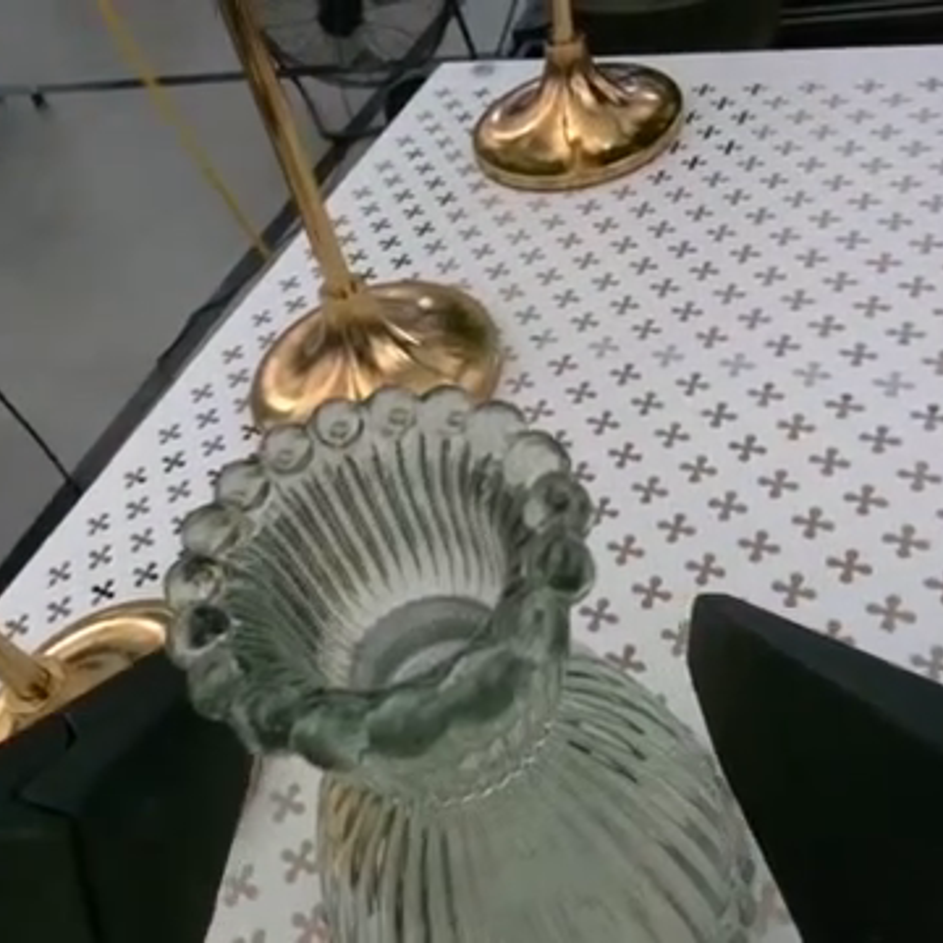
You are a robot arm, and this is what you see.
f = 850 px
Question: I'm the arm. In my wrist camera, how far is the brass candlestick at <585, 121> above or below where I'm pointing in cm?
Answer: up by 7.0 centimetres

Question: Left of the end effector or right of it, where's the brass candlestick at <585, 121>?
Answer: right

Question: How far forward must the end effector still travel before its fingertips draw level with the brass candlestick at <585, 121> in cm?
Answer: 17.8 centimetres

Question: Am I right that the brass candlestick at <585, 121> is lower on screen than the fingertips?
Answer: no

